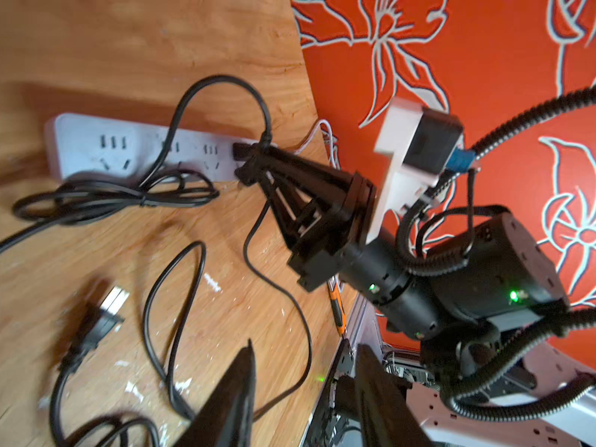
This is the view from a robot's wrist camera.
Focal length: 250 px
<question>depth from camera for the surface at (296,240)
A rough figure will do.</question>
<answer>223 mm</answer>
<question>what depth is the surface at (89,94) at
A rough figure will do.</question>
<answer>194 mm</answer>
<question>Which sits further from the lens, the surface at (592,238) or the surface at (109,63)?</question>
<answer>The surface at (592,238)</answer>
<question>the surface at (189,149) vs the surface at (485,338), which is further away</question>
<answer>The surface at (189,149)</answer>
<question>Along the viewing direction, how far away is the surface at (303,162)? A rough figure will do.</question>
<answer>214 mm</answer>
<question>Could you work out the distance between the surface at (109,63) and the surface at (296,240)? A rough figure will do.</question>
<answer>207 mm</answer>
